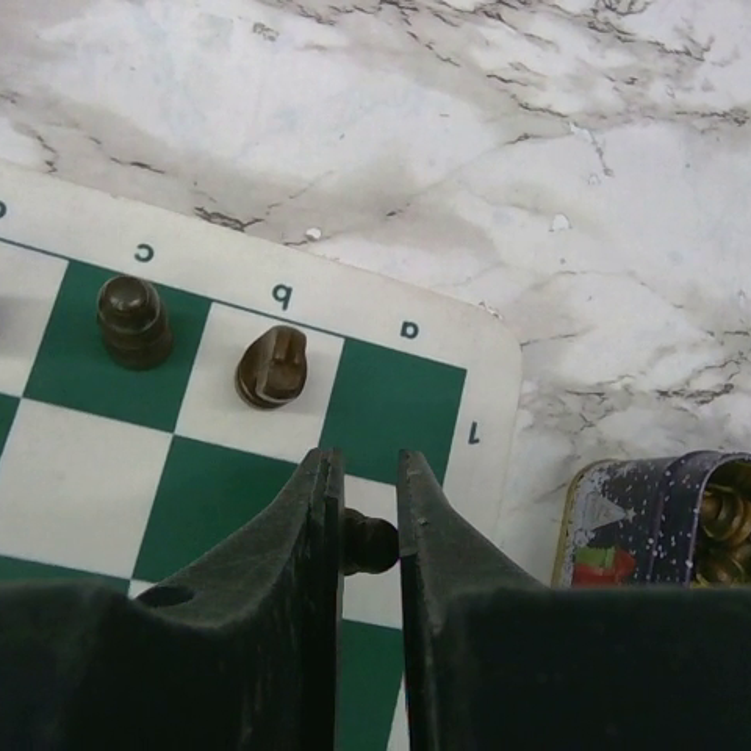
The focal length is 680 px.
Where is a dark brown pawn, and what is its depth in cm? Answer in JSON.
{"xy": [132, 313], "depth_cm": 13.8}
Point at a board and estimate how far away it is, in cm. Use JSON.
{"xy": [13, 462], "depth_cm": 16.3}
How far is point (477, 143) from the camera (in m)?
0.214
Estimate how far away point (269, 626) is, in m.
0.062
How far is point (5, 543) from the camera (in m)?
0.160
